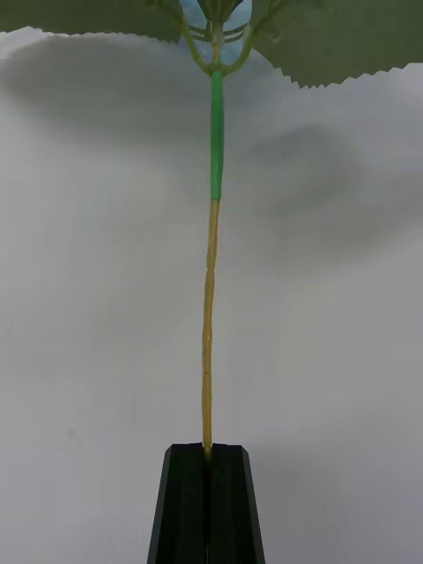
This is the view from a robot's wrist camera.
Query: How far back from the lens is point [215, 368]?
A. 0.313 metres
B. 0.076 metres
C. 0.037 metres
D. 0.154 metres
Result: D
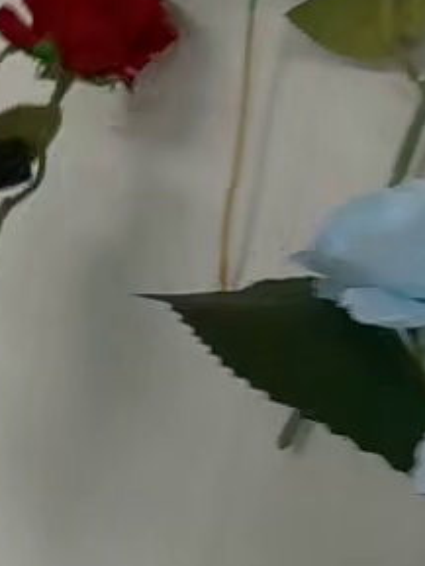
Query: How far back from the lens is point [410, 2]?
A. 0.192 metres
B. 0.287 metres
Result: B
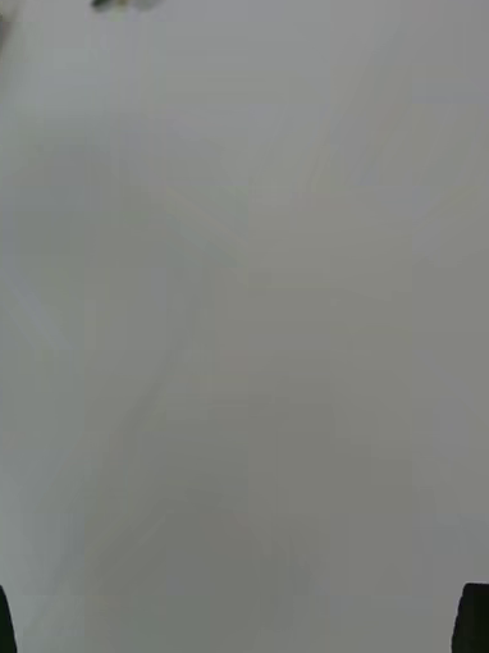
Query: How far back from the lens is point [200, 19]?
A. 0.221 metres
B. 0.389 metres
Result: B
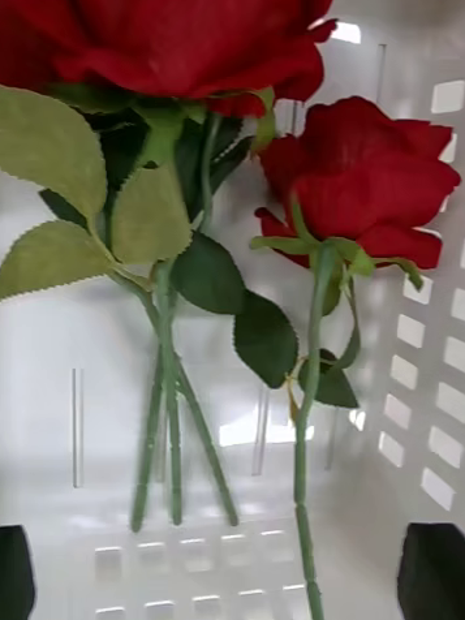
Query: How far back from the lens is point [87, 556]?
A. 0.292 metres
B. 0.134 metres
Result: A
